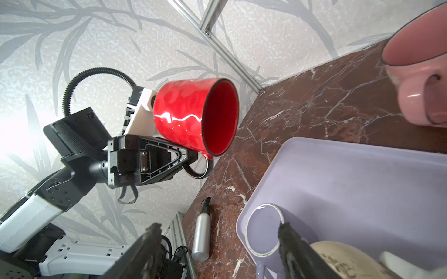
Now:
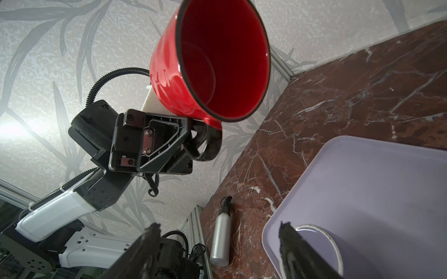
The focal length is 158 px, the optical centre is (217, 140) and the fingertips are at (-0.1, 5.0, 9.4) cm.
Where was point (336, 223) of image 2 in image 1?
[289, 203]
